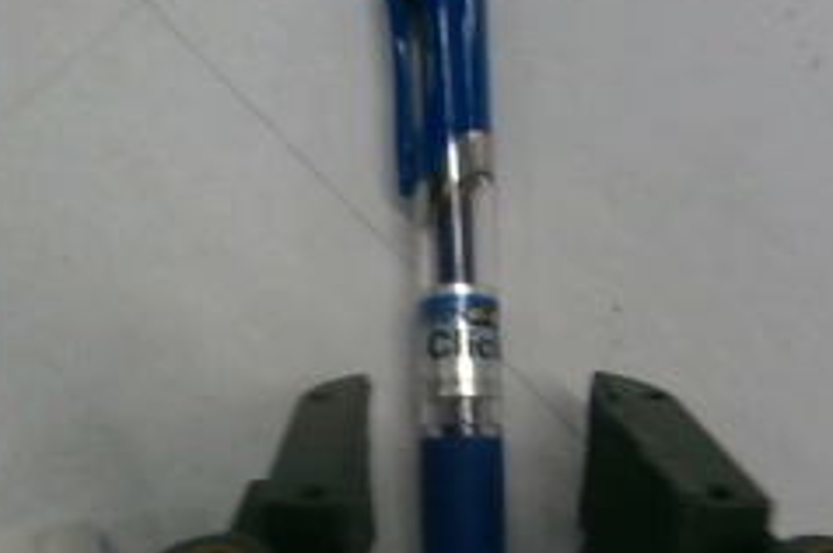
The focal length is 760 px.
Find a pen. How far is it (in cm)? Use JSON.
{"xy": [460, 526], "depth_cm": 10.1}
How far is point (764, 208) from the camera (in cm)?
11.8
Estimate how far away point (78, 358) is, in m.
0.114
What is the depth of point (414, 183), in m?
0.114
